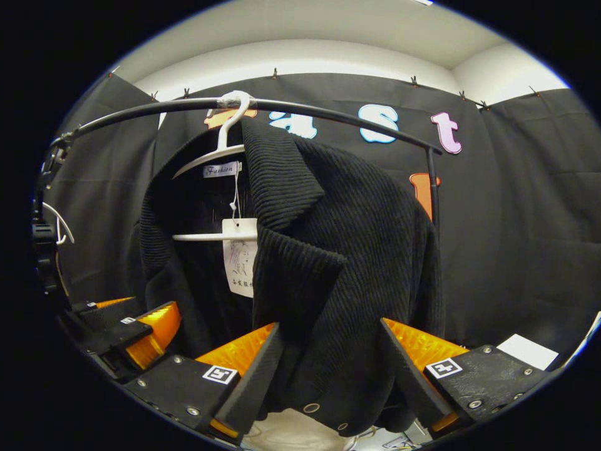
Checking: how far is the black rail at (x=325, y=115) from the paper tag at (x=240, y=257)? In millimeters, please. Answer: About 252 mm
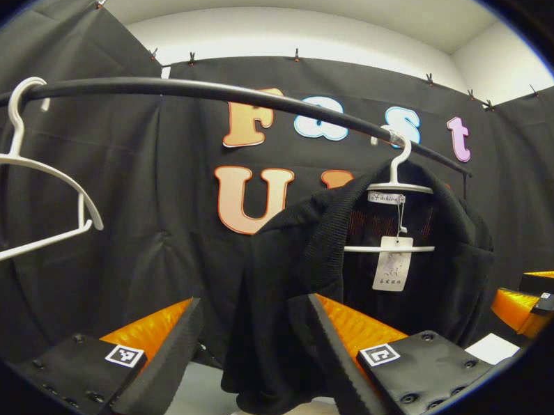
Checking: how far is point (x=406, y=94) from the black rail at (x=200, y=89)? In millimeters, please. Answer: About 1167 mm
